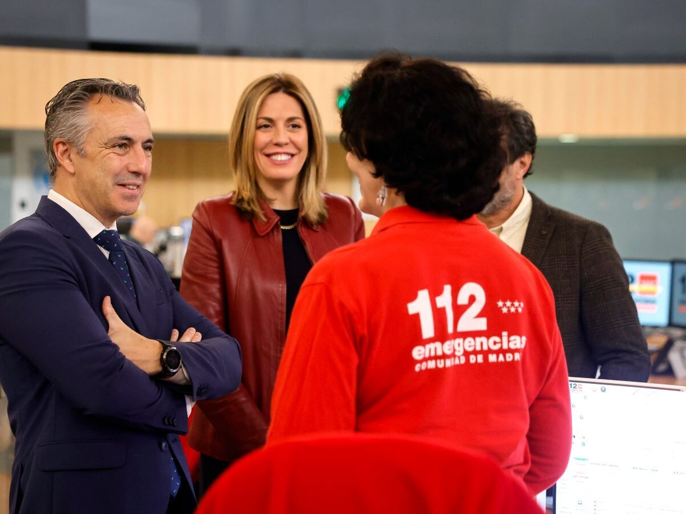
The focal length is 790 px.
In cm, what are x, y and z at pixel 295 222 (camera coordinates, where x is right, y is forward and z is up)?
(-13, 219, 10)

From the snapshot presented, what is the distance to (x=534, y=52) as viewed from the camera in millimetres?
8479

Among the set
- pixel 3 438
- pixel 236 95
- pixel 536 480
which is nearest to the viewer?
pixel 536 480

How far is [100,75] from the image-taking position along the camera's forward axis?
301 inches

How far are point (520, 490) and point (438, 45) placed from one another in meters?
8.26

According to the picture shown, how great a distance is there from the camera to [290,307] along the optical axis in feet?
6.83

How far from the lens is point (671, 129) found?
8.43 m

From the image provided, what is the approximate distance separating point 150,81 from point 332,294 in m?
7.23

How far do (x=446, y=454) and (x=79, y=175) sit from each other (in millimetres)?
1122

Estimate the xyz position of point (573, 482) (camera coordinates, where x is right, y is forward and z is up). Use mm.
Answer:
(423, 1457, -414)

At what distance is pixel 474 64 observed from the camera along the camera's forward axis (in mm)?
8346

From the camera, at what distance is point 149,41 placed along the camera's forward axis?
7.89 metres

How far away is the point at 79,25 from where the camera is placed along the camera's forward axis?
7.74 metres

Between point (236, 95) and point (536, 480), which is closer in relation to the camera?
point (536, 480)

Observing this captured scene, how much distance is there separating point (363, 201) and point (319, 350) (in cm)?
26

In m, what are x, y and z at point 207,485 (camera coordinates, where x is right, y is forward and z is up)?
(-0.38, 2.20, -0.64)

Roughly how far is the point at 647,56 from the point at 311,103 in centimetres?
738

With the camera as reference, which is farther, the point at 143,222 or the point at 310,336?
the point at 143,222

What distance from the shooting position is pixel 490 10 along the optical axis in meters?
8.47

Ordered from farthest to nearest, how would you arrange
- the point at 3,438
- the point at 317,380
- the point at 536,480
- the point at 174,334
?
the point at 3,438 > the point at 174,334 > the point at 536,480 > the point at 317,380

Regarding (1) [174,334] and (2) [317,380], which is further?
(1) [174,334]

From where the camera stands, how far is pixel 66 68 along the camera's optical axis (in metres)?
7.61

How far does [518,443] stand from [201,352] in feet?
2.26
